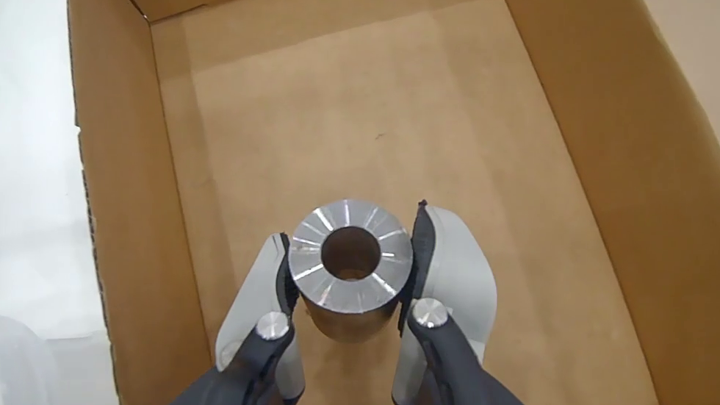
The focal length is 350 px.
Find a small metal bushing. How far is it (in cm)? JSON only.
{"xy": [347, 294], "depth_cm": 10.5}
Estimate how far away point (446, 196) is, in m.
0.175
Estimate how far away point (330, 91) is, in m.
0.186
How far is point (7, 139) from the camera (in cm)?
19.2
